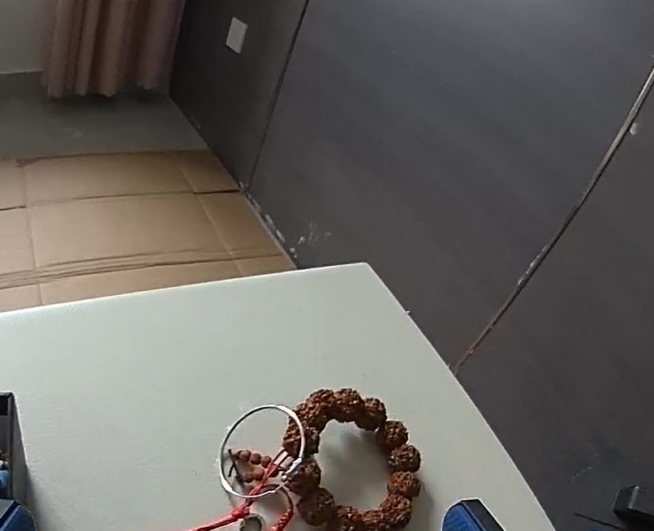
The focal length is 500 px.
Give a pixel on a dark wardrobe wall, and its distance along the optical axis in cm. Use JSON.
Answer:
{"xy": [476, 80], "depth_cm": 71.3}

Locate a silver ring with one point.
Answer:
(257,453)

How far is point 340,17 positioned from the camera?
0.94 m

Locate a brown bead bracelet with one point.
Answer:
(354, 469)

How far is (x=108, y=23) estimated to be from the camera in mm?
1295

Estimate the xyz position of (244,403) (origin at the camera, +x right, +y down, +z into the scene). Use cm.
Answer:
(-4.6, 7.8, 27.3)

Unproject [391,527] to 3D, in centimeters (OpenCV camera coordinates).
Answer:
(3.8, 13.2, 23.1)

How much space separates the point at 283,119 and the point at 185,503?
1025 millimetres

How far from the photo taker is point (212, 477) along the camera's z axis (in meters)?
0.23

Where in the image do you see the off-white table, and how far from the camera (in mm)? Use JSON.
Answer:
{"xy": [152, 364], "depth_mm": 270}

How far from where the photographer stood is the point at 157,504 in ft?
0.68

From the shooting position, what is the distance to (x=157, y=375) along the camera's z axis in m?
0.27

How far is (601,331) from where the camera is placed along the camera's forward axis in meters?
0.58

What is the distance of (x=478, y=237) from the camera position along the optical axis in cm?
74.4

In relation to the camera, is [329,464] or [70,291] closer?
[329,464]

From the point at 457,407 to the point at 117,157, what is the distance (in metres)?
1.22

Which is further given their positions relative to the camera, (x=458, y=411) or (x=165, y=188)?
(x=165, y=188)

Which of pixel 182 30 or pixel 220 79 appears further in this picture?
pixel 182 30

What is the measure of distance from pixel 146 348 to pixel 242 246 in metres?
0.86

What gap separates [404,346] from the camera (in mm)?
358

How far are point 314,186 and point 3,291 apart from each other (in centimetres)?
66.6
